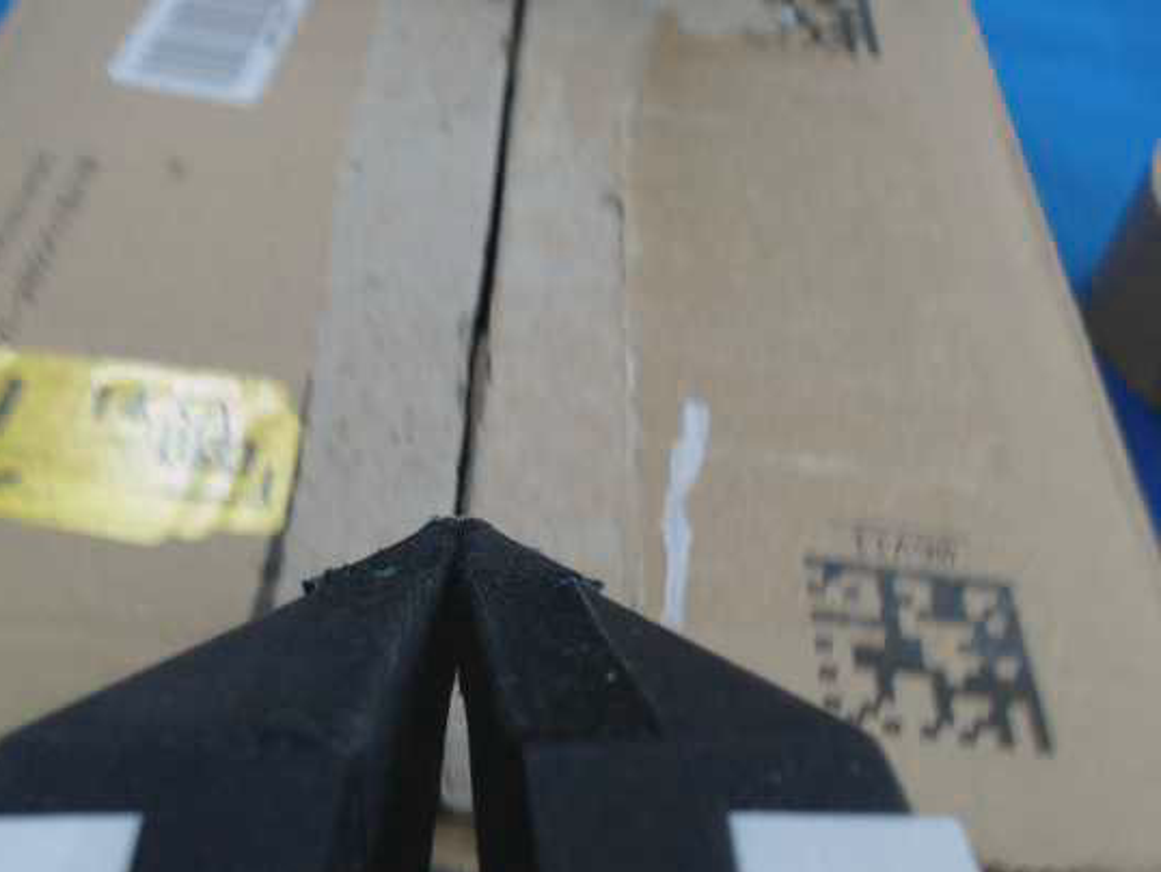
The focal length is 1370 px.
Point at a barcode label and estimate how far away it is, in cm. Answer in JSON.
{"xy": [195, 48], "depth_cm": 29.4}
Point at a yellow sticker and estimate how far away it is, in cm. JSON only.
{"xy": [128, 452], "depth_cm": 21.1}
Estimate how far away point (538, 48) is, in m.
0.307
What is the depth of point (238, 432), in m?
0.216
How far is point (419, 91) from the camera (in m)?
0.290
